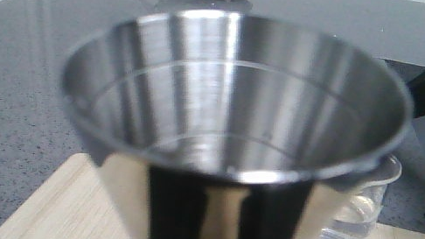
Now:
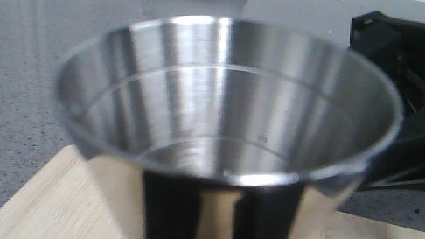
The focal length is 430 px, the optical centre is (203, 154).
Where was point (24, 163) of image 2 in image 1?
[33, 171]
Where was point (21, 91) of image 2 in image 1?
[29, 100]
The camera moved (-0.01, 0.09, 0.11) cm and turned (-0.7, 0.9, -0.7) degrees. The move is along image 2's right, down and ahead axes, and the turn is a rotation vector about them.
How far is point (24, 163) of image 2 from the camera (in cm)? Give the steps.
In image 1: (33, 171)
Lens distortion: small
Without the rotation = (33, 171) rotated by (0.7, -0.9, 0.7) degrees = (25, 164)
Disparity in x = 25 - 24 = 1 px, too small to triangulate
Depth ≈ 33.2 cm
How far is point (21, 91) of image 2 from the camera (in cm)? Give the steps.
In image 1: (29, 100)
Lens distortion: small
Without the rotation = (29, 100) rotated by (0.7, -0.9, 0.7) degrees = (22, 92)
Disparity in x = 22 - 21 = 1 px, too small to triangulate
Depth ≈ 42.9 cm
